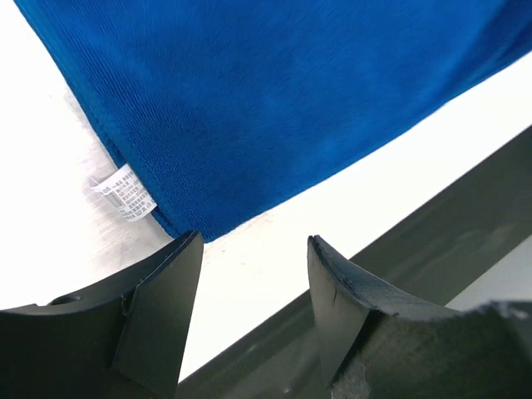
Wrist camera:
the blue towel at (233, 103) depth along approach from fingertips: 59 mm.
the small white label range from camera: 151 mm.
the small white label side-to-side offset from the jaws: Left: 61 mm.
lateral correction for the blue towel: Left.
